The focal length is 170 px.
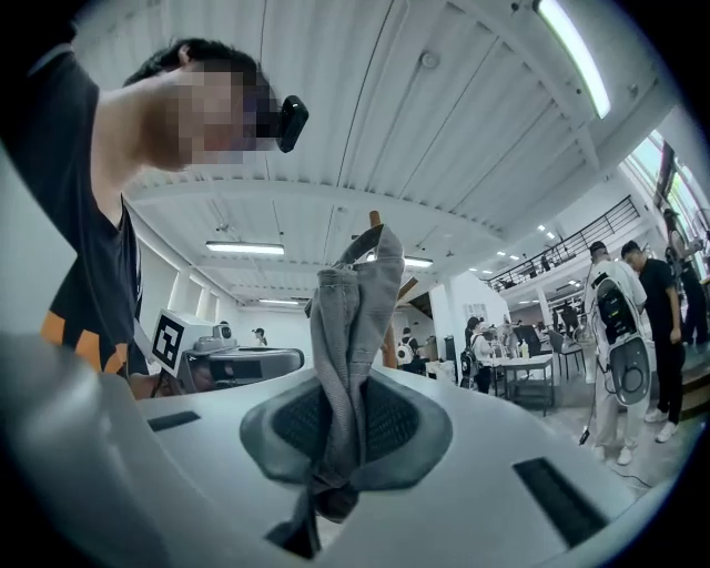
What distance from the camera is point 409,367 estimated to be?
136.61 inches

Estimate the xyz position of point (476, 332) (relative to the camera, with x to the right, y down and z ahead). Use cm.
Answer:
(191.1, 80.4, 220.1)

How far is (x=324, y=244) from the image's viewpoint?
9.228ft

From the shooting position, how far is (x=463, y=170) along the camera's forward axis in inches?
57.37

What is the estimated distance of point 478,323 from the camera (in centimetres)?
227.5

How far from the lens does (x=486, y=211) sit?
79.05 inches

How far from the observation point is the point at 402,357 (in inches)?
138.89

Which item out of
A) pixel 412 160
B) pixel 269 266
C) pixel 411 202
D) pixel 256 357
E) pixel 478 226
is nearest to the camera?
pixel 256 357

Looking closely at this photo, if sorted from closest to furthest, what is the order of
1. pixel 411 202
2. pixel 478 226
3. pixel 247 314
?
pixel 411 202 < pixel 478 226 < pixel 247 314

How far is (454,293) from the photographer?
355.8 centimetres

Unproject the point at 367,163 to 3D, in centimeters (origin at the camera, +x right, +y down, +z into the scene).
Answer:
(14.4, -116.6, 147.0)

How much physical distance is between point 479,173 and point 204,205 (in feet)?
11.392

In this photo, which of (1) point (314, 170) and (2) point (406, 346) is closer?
(1) point (314, 170)

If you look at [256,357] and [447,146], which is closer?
[256,357]

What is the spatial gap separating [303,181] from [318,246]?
1326 millimetres

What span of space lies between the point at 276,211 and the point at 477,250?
12.010 ft

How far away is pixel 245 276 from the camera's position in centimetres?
391.2

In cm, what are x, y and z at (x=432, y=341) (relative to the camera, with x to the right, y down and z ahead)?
(219.8, 169.4, 427.8)

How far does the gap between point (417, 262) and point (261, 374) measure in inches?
113.14

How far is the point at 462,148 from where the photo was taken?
122.1 cm

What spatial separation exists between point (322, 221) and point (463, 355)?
9.667 ft

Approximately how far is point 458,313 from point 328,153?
12.566ft

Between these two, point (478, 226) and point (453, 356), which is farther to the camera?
point (453, 356)
